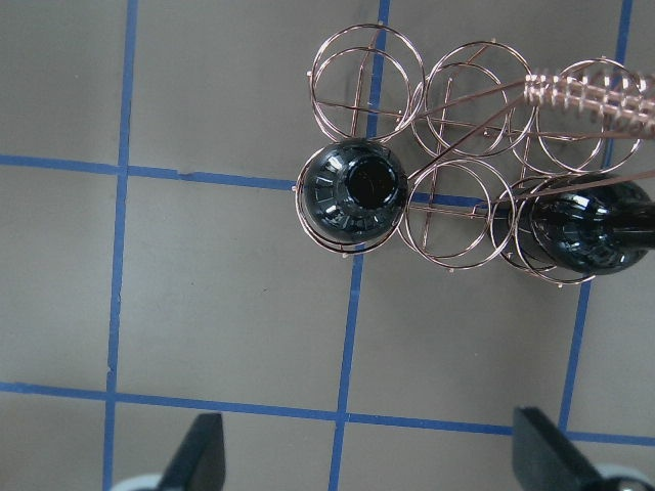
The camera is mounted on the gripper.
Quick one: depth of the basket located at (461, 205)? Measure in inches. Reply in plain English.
The camera is separated from the basket located at (461, 205) by 19.0 inches.

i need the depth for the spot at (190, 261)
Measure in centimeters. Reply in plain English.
The estimated depth of the spot at (190, 261) from the camera is 48.5 centimeters.

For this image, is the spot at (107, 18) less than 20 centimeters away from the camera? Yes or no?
no

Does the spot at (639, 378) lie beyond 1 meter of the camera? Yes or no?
no

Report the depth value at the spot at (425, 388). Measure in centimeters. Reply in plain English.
From where the picture was taken, the spot at (425, 388) is about 50.3 centimeters away.

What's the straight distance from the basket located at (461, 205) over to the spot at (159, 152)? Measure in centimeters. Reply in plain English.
The basket located at (461, 205) and the spot at (159, 152) are 30.8 centimeters apart.

